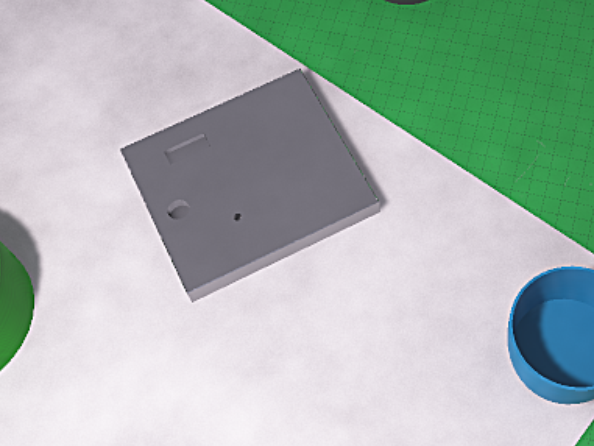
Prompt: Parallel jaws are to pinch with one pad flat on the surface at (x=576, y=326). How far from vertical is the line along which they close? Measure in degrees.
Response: 0

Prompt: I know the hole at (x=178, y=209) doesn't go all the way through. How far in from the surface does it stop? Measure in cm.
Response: 0.7

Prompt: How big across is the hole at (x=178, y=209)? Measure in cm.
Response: 1.3

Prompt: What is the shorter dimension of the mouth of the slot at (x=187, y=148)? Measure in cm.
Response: 1.1

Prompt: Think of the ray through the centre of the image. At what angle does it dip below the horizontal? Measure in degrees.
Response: 62

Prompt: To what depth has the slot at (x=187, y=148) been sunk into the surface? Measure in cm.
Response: 0.4

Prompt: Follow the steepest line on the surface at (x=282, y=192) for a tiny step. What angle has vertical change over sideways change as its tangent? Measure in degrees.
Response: 0

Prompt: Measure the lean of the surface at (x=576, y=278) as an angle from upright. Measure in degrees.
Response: 2

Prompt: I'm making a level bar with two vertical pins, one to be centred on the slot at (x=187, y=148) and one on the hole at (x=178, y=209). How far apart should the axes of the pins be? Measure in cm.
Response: 4.2

